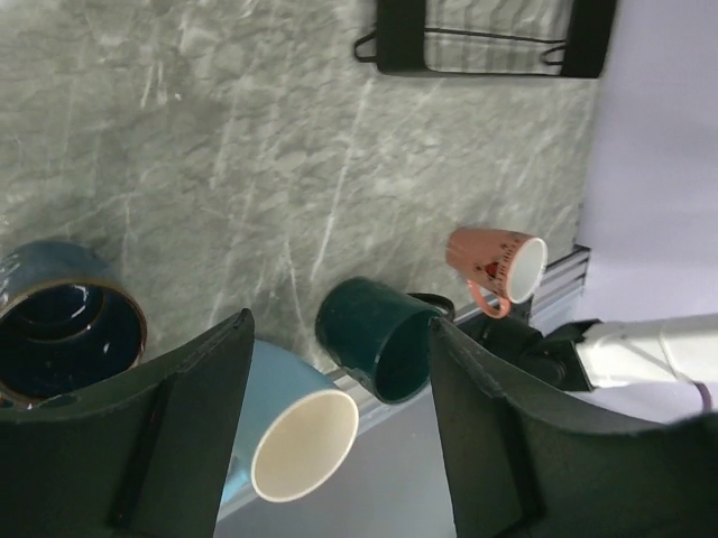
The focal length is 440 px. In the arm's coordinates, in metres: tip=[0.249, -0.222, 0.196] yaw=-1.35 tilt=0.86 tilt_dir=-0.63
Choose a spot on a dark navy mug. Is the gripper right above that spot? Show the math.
Dark navy mug: at (73, 330)
Going straight down, the gripper lands at: (159, 220)
Gap right in the picture ≈ -0.061 m
Gap up in the picture ≈ -0.051 m
Picture right, in the arm's axes = (cos(yaw), sin(yaw)) = (cos(-1.35), sin(-1.35)) = (0.219, -0.976)
Picture up, in the arm's axes = (-sin(yaw), cos(yaw)) = (0.976, 0.219)
Move = gap right * picture right + gap up * picture up = -0.061 * (0.219, -0.976) + (-0.051) * (0.976, 0.219) = (-0.063, 0.048) m
Target = tip + move = (0.249, -0.222) + (-0.063, 0.048) = (0.186, -0.174) m
Length of the move = sqrt((-0.063)^2 + 0.048^2) = 0.079 m
Lined up (within 0.02 m)? 0.079 >= 0.02, so no
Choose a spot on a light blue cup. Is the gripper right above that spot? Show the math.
Light blue cup: at (297, 426)
Going straight down, the gripper lands at: (159, 220)
Gap right in the picture ≈ 0.058 m
Gap up in the picture ≈ -0.153 m
Picture right, in the arm's axes = (cos(yaw), sin(yaw)) = (cos(-1.35), sin(-1.35)) = (0.219, -0.976)
Picture up, in the arm's axes = (-sin(yaw), cos(yaw)) = (0.976, 0.219)
Move = gap right * picture right + gap up * picture up = 0.058 * (0.219, -0.976) + (-0.153) * (0.976, 0.219) = (-0.137, -0.090) m
Target = tip + move = (0.249, -0.222) + (-0.137, -0.090) = (0.112, -0.312) m
Length of the move = sqrt((-0.137)^2 + (-0.090)^2) = 0.164 m
Lined up (within 0.02 m)? 0.164 >= 0.02, so no
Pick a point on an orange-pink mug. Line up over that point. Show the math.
Orange-pink mug: at (502, 262)
Going straight down, the gripper lands at: (159, 220)
Gap right in the picture ≈ 0.283 m
Gap up in the picture ≈ -0.070 m
Picture right, in the arm's axes = (cos(yaw), sin(yaw)) = (cos(-1.35), sin(-1.35)) = (0.219, -0.976)
Picture up, in the arm's axes = (-sin(yaw), cos(yaw)) = (0.976, 0.219)
Move = gap right * picture right + gap up * picture up = 0.283 * (0.219, -0.976) + (-0.070) * (0.976, 0.219) = (-0.006, -0.292) m
Target = tip + move = (0.249, -0.222) + (-0.006, -0.292) = (0.243, -0.514) m
Length of the move = sqrt((-0.006)^2 + (-0.292)^2) = 0.292 m
Lined up to begin with (within 0.02 m)? 0.292 >= 0.02, so no
